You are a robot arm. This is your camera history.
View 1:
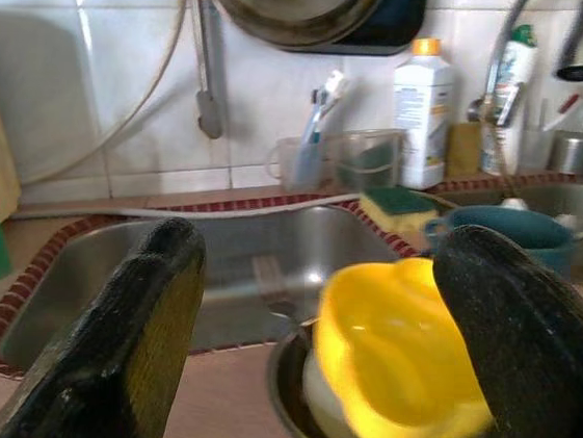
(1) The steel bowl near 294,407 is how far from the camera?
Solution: The steel bowl near 294,407 sits about 251 mm away.
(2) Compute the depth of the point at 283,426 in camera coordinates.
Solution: Around 250 mm.
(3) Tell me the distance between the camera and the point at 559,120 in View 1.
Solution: The camera is 752 mm from the point at 559,120 in View 1.
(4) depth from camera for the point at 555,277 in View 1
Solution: About 74 mm from the camera.
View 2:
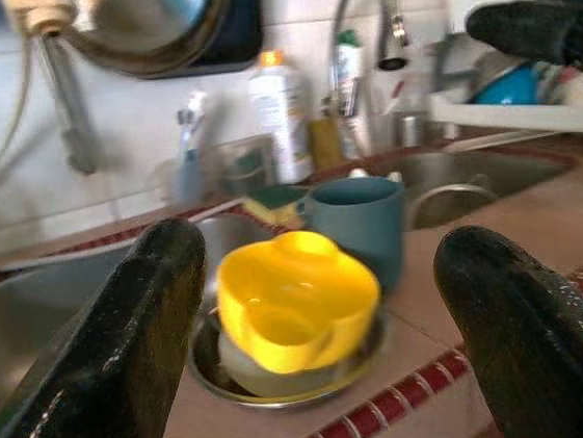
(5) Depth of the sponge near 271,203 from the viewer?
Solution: Maybe 605 mm.
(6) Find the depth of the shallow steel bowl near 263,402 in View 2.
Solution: Its depth is about 265 mm.
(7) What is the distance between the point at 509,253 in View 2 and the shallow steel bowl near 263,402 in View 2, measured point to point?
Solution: About 220 mm.
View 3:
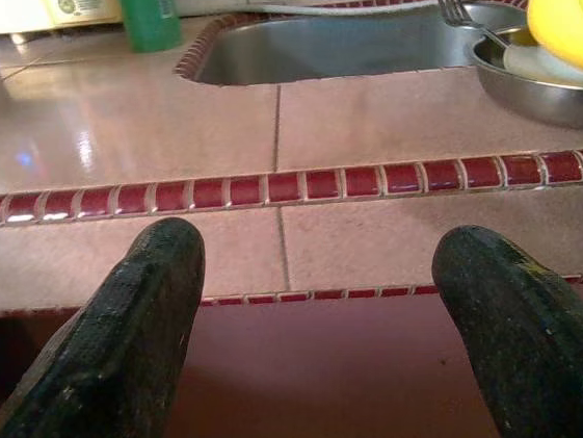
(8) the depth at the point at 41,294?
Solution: 251 mm from the camera.
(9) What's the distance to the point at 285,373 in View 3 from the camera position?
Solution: Estimated at 413 mm.
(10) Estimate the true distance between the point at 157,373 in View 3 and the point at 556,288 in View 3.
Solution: I get 69 mm.
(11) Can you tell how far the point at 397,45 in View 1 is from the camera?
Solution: The point at 397,45 in View 1 sits about 653 mm away.
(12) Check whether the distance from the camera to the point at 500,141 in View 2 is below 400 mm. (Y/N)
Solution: N
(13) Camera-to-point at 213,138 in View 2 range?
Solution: Roughly 758 mm from the viewpoint.
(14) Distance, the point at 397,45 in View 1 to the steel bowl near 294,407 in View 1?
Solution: Roughly 580 mm.
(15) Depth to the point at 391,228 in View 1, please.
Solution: 523 mm.
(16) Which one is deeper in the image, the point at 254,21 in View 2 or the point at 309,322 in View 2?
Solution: The point at 254,21 in View 2.
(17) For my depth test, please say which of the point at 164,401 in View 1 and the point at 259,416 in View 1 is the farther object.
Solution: That would be the point at 259,416 in View 1.
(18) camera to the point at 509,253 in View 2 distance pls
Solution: Roughly 84 mm from the viewpoint.
